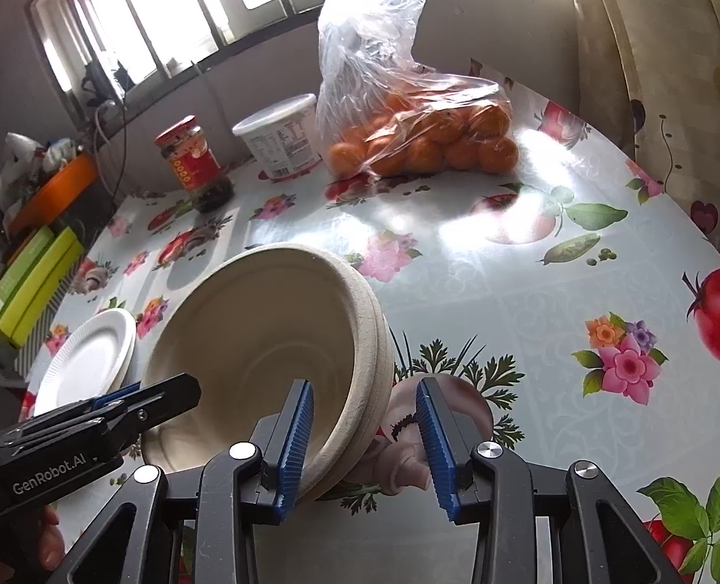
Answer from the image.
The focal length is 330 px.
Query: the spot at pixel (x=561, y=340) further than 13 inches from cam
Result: No.
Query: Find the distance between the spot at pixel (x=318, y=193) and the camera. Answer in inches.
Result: 13.8 inches.
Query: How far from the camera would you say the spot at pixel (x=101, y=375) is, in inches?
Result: 9.5 inches.
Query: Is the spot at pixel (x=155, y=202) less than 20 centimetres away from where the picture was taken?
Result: No.
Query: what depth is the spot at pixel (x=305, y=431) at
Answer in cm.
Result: 9.9 centimetres.
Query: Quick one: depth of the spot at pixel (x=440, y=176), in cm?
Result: 30.2 centimetres.
